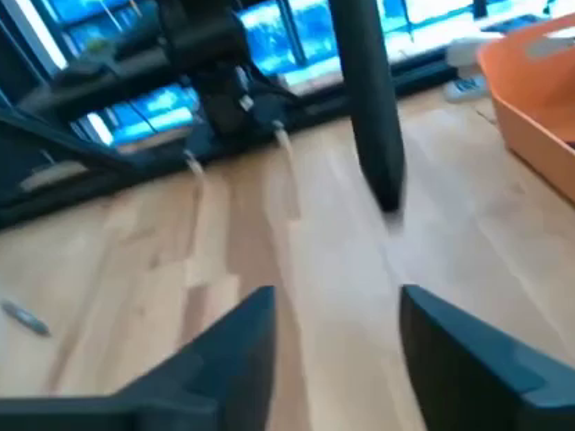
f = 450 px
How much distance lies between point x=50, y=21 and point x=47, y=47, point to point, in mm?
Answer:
About 186 millimeters apart.
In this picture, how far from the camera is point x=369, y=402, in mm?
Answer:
Maybe 228 millimeters.
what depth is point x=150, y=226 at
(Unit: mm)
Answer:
457 millimeters.
